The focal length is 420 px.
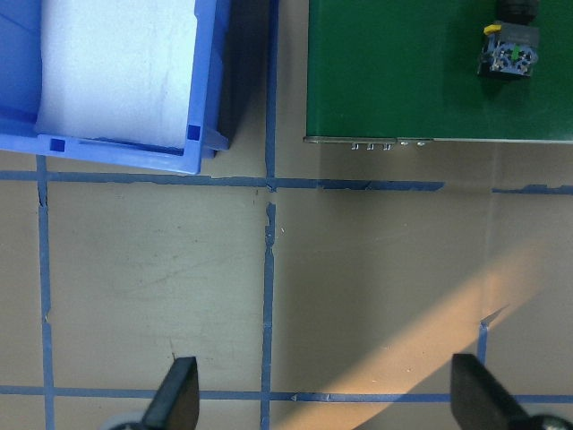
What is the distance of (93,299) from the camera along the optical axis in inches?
17.85

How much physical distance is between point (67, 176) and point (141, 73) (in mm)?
138

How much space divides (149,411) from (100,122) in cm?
35.4

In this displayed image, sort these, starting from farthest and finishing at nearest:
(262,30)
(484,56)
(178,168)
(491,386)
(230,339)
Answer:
(230,339) > (262,30) > (484,56) > (178,168) > (491,386)

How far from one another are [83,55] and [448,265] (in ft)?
1.411

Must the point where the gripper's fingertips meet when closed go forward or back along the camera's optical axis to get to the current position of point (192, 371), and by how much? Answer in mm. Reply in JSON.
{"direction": "back", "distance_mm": 20}

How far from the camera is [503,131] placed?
365mm

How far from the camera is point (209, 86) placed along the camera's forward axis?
0.306 metres

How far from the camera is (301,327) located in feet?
1.509

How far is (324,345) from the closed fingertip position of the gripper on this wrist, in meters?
0.315

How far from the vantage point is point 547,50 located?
36.1cm

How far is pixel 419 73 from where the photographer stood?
0.359 metres

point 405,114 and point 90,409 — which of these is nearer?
point 405,114

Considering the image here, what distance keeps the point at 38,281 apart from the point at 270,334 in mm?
260

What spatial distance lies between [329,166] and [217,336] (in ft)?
0.733

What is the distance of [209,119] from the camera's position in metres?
0.365

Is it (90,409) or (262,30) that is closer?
(262,30)

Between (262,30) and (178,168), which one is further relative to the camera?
(262,30)

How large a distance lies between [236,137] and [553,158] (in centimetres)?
33.9

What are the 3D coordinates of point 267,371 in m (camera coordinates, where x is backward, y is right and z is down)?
(-0.465, -0.024, 0.173)

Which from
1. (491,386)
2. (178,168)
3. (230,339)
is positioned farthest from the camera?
(230,339)

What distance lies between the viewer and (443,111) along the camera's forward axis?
14.25 inches

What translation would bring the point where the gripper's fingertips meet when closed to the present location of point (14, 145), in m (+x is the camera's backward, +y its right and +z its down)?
(-0.134, -0.207, -0.108)

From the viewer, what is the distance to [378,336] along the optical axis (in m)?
0.462

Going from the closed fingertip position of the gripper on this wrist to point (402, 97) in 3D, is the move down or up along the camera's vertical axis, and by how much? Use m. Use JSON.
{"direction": "up", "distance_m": 0.161}

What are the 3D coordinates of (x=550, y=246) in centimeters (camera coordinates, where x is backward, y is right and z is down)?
(-45.4, 28.7, 3.3)

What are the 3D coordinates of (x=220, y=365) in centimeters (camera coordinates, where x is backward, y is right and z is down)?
(-46.4, -7.6, 16.7)
